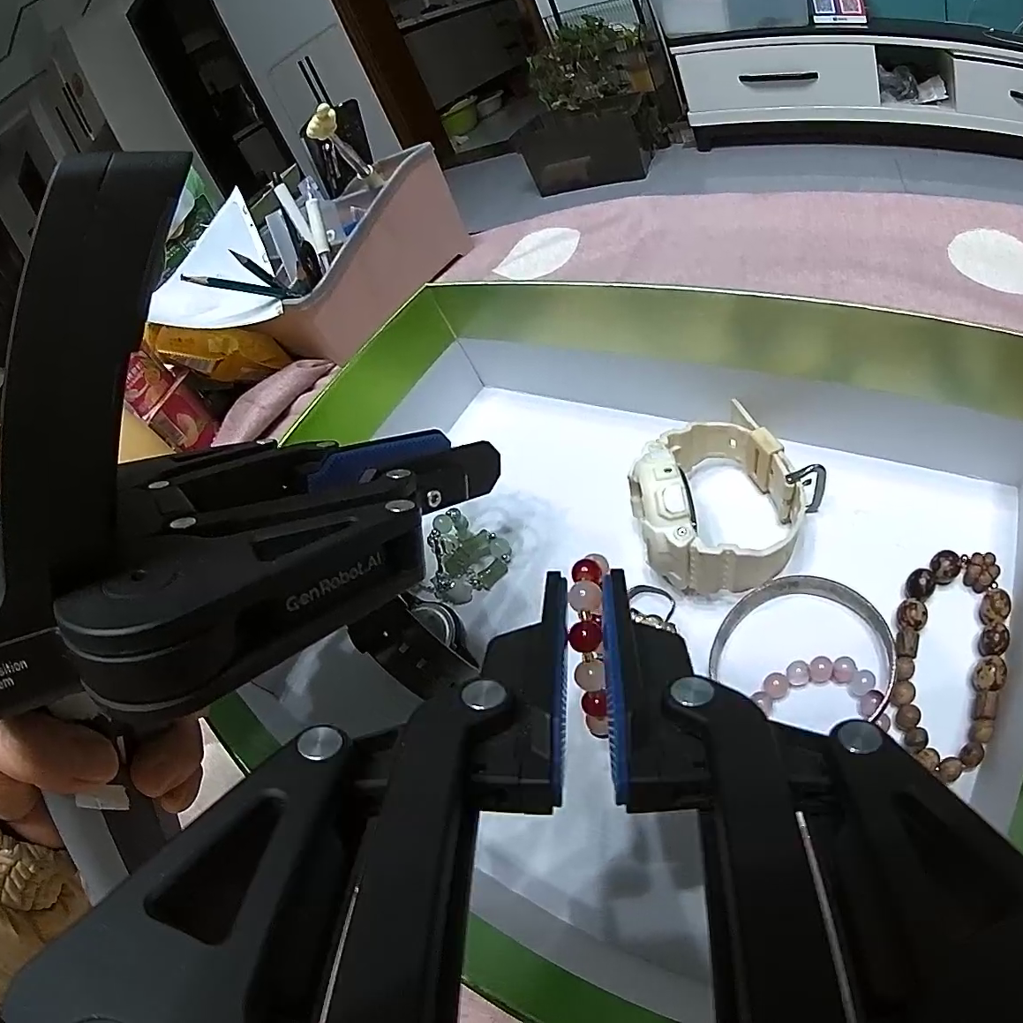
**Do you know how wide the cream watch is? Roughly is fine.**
Approximately 60 mm.

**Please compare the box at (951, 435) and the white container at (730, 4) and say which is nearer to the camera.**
The box.

